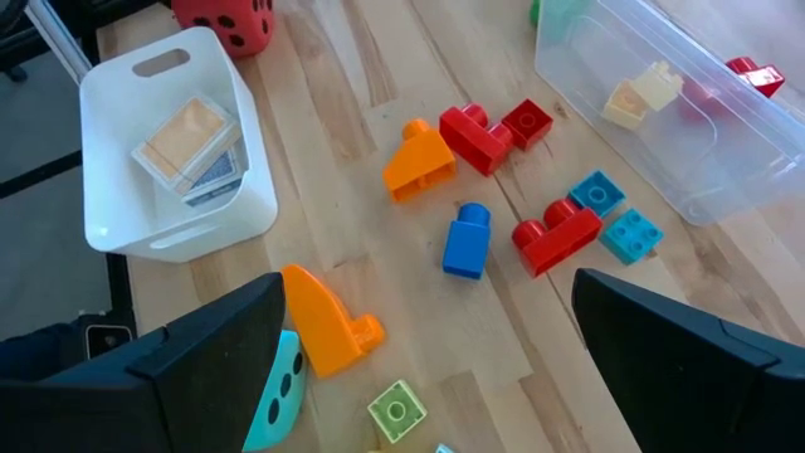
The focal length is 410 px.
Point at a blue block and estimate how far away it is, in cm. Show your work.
Pixel: (464, 239)
Edges: (462, 276), (474, 202)
Size in pixels = √((474 - 462)² + (276 - 202)²) = 75 px
True size ≈ 6.2 cm
Distance = focal length × true size / size in pixels = 410 × 6.2 / 75 = 33.9 cm
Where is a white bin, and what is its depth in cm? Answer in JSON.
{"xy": [170, 139], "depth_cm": 39.1}
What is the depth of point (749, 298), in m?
0.309
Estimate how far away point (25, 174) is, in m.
1.595
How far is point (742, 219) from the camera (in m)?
0.327
